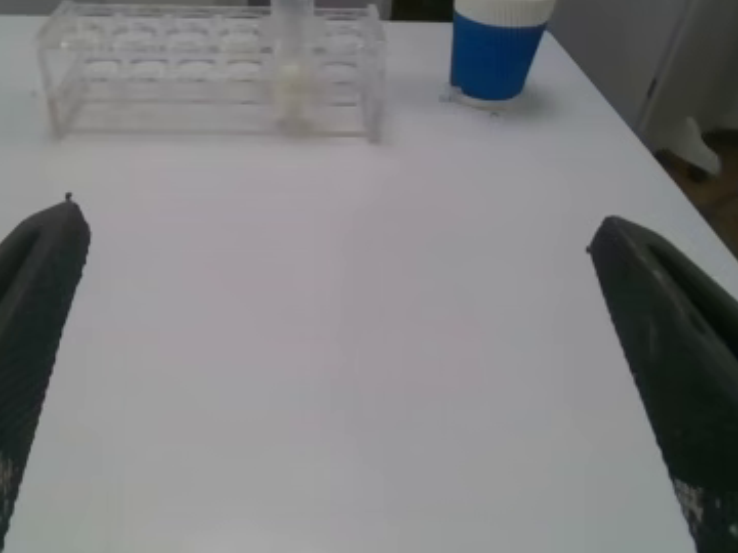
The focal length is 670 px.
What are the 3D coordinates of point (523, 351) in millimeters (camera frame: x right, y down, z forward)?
(75, 37, 344)

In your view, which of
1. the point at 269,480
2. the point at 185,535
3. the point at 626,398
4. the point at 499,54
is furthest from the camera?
the point at 499,54

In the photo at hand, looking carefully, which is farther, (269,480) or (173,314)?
(173,314)

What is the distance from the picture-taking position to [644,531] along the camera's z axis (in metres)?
0.279

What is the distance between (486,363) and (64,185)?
28.5cm

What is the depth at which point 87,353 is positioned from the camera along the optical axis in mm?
312

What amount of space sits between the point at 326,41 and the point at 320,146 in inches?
3.13

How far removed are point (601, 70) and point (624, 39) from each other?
82 mm

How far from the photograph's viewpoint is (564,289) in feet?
1.255

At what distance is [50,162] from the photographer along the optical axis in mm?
432

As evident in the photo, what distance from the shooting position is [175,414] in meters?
0.292

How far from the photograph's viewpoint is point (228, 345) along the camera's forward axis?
326 millimetres

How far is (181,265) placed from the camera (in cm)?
36.6

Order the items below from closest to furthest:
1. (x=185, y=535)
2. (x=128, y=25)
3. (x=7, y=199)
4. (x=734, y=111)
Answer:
(x=185, y=535) → (x=7, y=199) → (x=128, y=25) → (x=734, y=111)

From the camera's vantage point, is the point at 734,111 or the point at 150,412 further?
the point at 734,111

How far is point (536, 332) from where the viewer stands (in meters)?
0.354

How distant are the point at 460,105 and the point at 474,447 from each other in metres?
0.323

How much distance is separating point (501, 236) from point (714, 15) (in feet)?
4.895

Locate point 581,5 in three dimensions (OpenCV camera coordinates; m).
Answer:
(0.471, -0.612, 1.549)

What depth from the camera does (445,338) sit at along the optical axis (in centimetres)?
34.5

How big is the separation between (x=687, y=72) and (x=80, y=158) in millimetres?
1627

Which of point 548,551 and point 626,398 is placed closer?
point 548,551

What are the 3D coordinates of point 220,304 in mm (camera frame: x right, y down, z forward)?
(-79, 15, 347)
